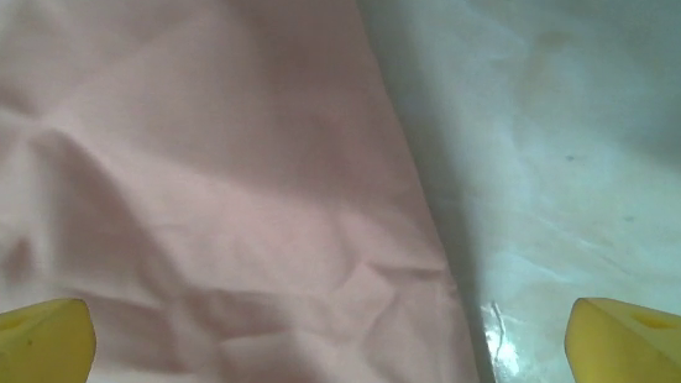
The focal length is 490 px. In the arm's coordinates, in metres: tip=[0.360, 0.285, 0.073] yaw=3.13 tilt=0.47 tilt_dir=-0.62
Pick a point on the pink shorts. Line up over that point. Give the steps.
Pink shorts: pixel (204, 147)
Spot straight below the gripper: (407, 220)
Offset right in the image: about -0.067 m
Offset up in the image: about 0.020 m
Image right, in the arm's axes = (cos(yaw), sin(yaw)) = (cos(3.13), sin(3.13)) = (-1.000, 0.012)
Image up, in the arm's axes = (-sin(yaw), cos(yaw)) = (-0.012, -1.000)
Move = offset right * image right + offset up * image up = -0.067 * (-1.000, 0.012) + 0.020 * (-0.012, -1.000) = (0.067, -0.021) m
Target = tip + move = (0.360, 0.285) + (0.067, -0.021) = (0.427, 0.264) m
Length of the move = sqrt(0.067^2 + (-0.021)^2) = 0.070 m
Lined up to begin with (within 0.02 m)? 0.070 >= 0.02, so no
